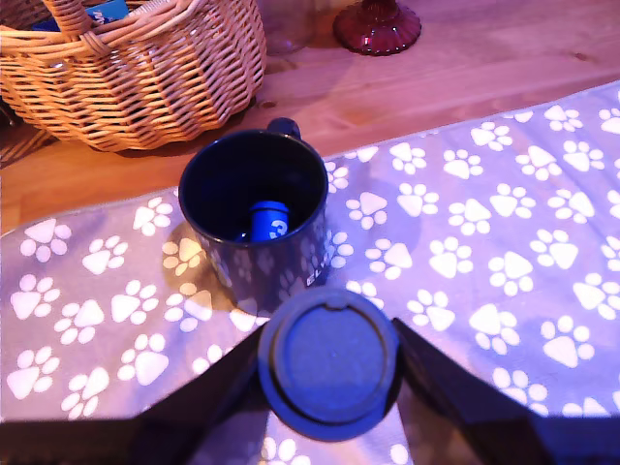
the wicker basket @ <135, 68> vs the coffee cup @ <254, 266> farther: the wicker basket
the round blue coffee capsule @ <326, 356> distance to camera: 10.3 centimeters
the spot at pixel <353, 108> camera range: 40.5 centimeters
the spot at pixel <201, 410> z distance from camera: 8.0 centimeters
